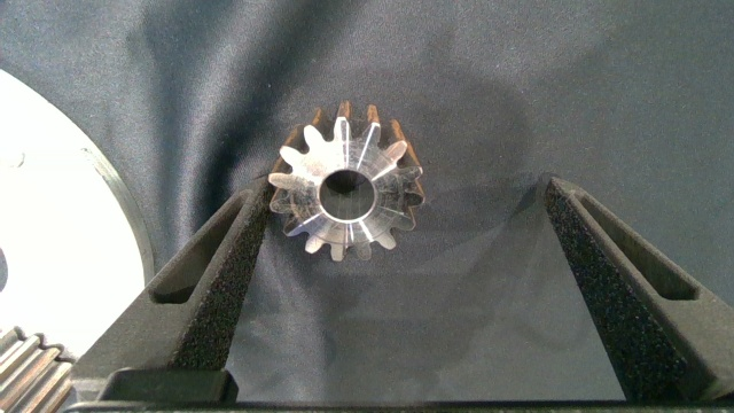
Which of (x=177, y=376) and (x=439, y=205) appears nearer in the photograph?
(x=177, y=376)

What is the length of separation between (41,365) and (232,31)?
13.9 centimetres

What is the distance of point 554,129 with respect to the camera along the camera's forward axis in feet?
0.382

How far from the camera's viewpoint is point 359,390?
170 millimetres

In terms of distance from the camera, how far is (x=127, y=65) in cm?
10.6

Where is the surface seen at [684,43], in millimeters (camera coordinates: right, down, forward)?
(89, -47, 106)

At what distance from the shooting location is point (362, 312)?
14.9 centimetres

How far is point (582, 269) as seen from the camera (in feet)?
0.331

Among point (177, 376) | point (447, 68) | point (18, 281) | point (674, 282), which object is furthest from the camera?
point (18, 281)

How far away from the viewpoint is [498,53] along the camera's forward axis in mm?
106

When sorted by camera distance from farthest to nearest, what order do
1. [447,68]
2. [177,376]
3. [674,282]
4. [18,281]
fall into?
1. [18,281]
2. [447,68]
3. [674,282]
4. [177,376]

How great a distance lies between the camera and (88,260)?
12.6cm

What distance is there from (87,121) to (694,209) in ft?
0.664

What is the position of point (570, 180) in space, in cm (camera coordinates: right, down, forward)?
(6.6, -0.9, 12.4)

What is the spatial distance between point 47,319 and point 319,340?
0.100m

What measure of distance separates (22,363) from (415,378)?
151 mm

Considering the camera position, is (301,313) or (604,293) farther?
(301,313)

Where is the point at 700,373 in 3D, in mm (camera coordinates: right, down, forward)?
(57, 29, 64)

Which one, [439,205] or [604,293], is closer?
[604,293]

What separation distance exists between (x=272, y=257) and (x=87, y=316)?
0.072 metres

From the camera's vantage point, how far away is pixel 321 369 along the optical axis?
16.3 centimetres

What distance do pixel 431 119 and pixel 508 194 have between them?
0.124ft

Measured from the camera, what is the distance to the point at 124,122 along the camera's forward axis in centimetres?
11.3
